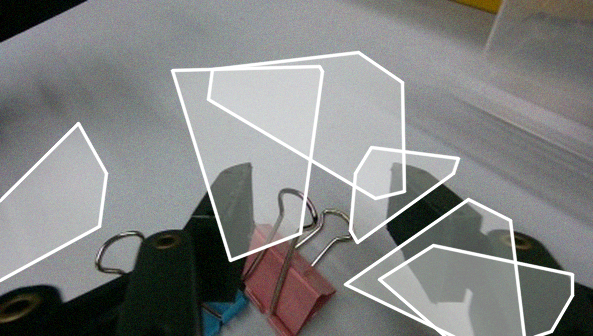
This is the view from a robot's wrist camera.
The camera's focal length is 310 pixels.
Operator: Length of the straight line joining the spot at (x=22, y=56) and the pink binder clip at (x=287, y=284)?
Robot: approx. 33.7 cm
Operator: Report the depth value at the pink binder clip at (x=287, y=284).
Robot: approx. 11.1 cm
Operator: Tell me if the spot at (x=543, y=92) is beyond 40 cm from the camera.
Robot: no
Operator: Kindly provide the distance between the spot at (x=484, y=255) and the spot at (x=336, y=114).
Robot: approx. 12.4 cm
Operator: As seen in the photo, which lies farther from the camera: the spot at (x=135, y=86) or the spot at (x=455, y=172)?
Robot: the spot at (x=135, y=86)
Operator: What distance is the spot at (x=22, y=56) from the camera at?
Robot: approx. 28.1 cm
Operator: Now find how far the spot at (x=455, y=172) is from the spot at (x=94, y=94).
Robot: approx. 25.2 cm
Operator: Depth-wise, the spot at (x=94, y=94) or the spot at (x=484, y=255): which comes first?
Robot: the spot at (x=484, y=255)
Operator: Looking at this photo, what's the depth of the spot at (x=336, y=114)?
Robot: approx. 17.7 cm
